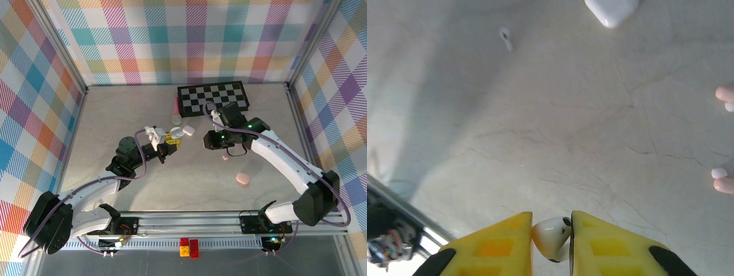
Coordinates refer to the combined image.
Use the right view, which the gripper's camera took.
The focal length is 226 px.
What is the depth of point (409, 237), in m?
0.403
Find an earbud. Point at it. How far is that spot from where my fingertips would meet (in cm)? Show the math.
Where the fingertips would meet: at (551, 223), depth ~ 9.3 cm
Earbud: at (551, 234), depth ~ 8.6 cm
Ahead = object depth - fingertip depth = 8.6 - 9.3 = -0.7 cm
Right of the fingertips ~ 0.0 cm
Down from the fingertips ~ 0.2 cm
Straight-line distance = sqrt(ahead**2 + right**2 + down**2) = sqrt((-0.7)**2 + 0.0**2 + 0.2**2) = 0.7 cm
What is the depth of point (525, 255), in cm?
6.2
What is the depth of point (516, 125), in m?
0.317
